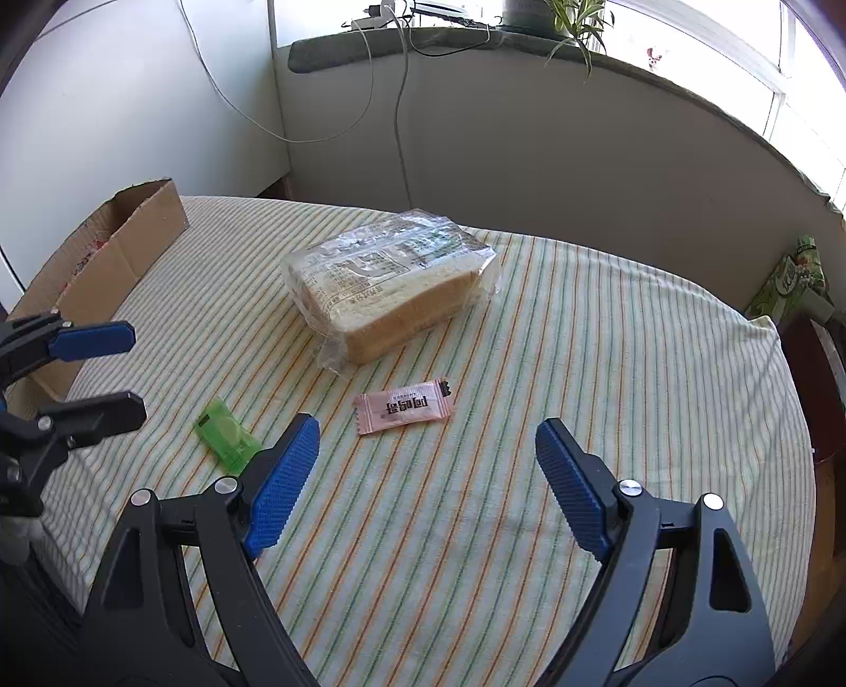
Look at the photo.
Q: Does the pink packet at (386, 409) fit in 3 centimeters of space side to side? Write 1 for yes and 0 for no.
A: 1
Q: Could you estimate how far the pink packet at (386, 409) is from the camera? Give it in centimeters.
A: Approx. 15.9 centimeters.
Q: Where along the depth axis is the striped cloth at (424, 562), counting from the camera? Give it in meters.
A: Approx. 0.114 meters.
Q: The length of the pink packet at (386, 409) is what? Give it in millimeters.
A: Approx. 48 millimeters.
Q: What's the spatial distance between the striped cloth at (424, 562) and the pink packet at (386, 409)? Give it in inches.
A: Approx. 3.0 inches.
